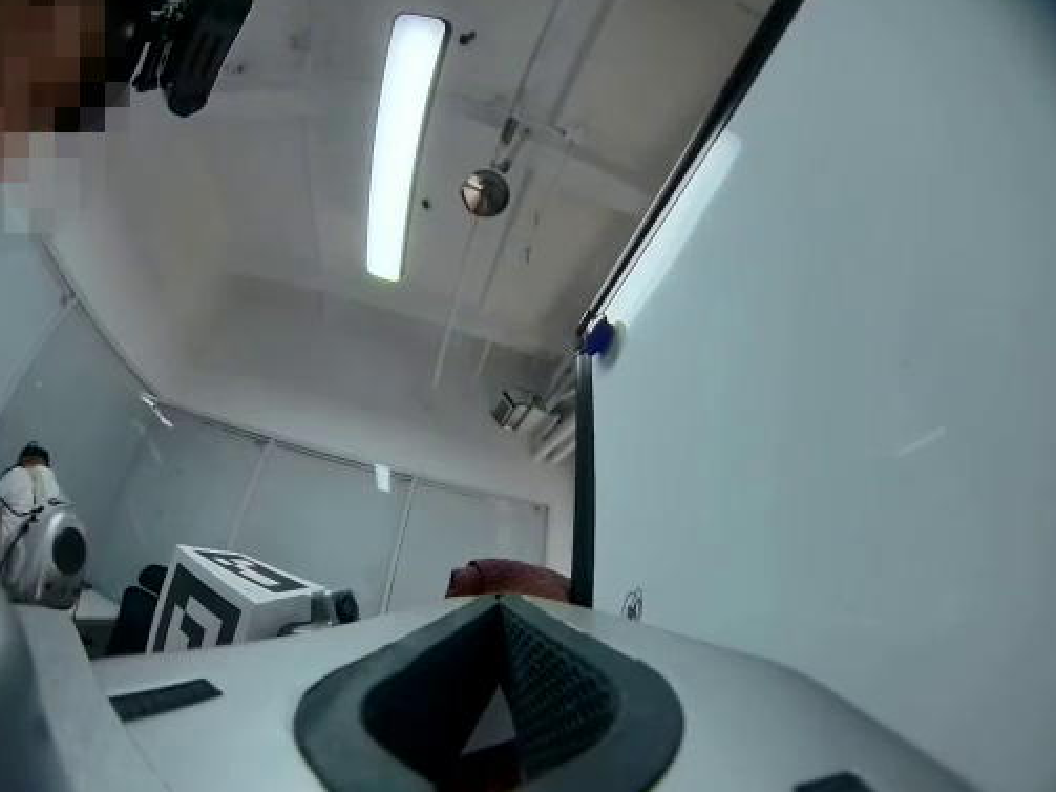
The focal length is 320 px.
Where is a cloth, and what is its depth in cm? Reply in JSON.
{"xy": [507, 580], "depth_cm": 14.6}
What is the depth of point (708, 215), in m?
0.110
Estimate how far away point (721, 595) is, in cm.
7.8
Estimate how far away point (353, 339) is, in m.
2.858
